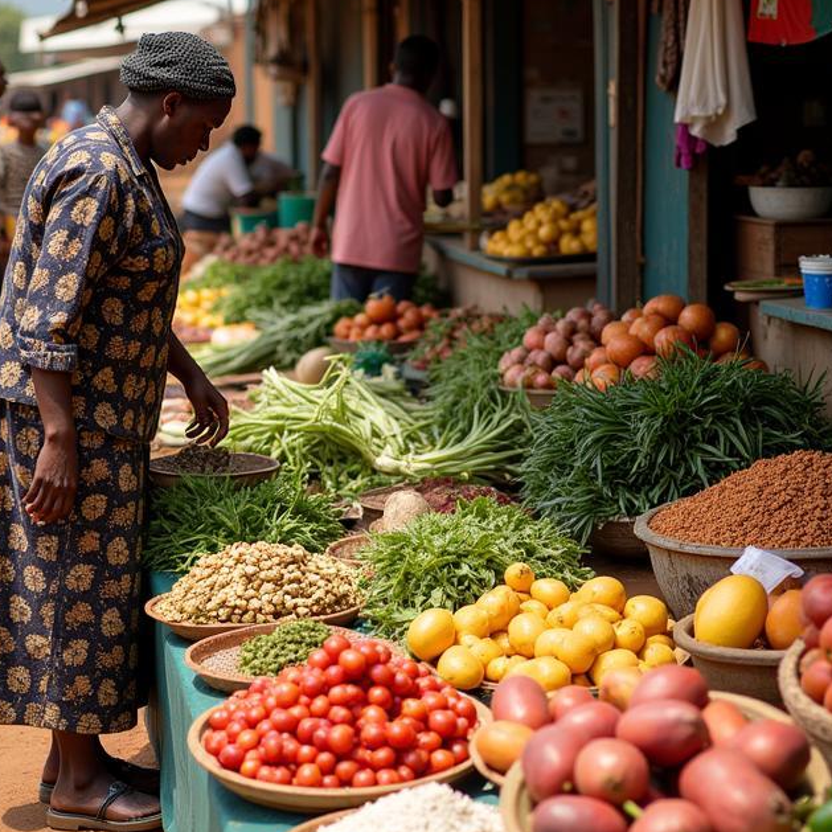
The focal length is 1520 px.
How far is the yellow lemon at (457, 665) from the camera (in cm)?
354.5
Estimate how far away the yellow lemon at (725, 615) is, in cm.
320.1
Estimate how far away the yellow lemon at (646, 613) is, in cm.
370.5
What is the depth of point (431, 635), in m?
3.717
